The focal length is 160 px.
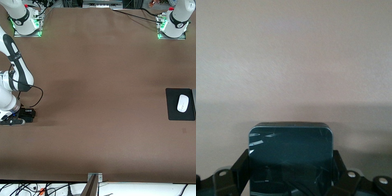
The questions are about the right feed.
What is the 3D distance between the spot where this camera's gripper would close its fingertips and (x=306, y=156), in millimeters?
34

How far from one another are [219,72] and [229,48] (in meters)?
0.029

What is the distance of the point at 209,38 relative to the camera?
179 mm

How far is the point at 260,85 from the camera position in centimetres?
17.5

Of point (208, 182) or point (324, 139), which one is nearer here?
point (208, 182)

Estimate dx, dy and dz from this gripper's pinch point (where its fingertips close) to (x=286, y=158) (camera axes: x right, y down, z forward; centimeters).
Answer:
(-0.5, -0.9, -2.9)

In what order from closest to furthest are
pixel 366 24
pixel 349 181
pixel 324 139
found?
1. pixel 349 181
2. pixel 324 139
3. pixel 366 24

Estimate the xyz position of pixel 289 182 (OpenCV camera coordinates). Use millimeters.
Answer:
(-4, 73, 135)

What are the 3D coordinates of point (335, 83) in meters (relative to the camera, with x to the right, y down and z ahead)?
(0.044, -0.016, 0.166)

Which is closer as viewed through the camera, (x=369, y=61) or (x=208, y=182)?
(x=208, y=182)

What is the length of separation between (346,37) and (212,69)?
0.150 meters

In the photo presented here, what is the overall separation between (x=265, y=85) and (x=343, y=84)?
84 mm

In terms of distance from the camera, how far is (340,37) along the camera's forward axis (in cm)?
16.4

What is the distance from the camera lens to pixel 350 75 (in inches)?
6.45

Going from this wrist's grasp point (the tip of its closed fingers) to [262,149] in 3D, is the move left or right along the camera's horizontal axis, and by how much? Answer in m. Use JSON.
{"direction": "left", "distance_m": 0.026}

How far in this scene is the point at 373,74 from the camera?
16.1cm

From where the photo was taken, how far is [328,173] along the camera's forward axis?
0.436 ft

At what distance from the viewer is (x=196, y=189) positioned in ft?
0.343

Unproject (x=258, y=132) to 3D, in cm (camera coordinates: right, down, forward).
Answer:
(-3.0, 2.9, 13.6)

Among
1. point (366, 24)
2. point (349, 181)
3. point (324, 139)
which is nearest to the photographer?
point (349, 181)

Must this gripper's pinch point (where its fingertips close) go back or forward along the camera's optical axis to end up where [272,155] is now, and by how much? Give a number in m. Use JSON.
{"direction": "back", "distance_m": 0.029}

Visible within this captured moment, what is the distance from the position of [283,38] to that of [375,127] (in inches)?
5.40

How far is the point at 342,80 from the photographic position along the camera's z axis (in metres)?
0.165

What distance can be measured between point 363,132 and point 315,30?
121mm

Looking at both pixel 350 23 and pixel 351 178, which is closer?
pixel 351 178

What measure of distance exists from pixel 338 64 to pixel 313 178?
0.113 metres

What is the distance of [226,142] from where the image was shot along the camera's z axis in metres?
0.181
